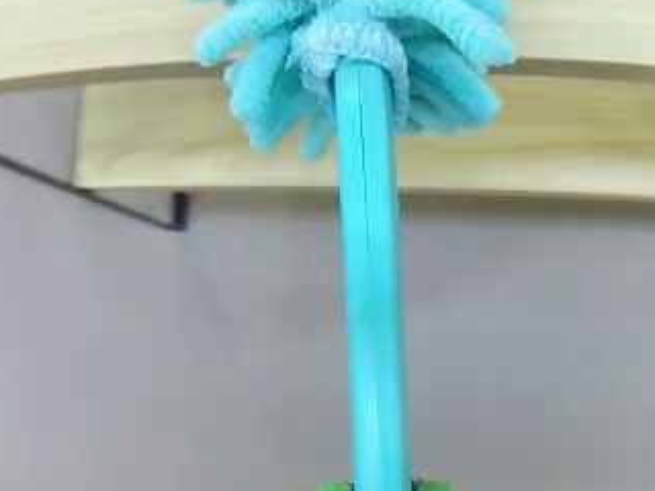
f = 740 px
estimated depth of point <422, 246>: 53.2 cm
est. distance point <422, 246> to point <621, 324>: 15.4 cm
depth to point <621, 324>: 49.8 cm
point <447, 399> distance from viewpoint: 51.4 cm
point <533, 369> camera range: 50.5 cm
